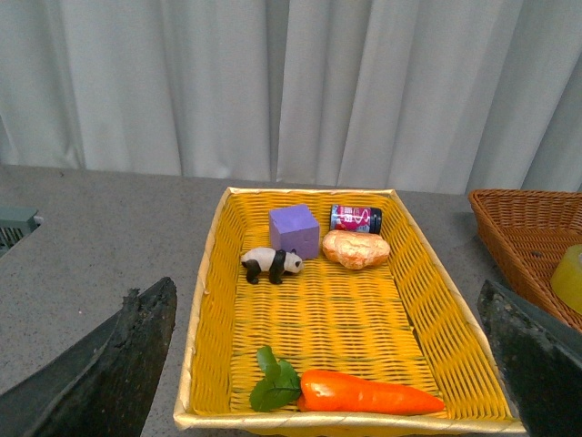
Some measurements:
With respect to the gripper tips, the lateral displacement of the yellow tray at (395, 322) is 4.5 inches right.
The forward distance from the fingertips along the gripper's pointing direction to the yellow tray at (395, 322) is 9.4 inches.
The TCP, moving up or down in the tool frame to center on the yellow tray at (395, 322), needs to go 10.0 inches down.
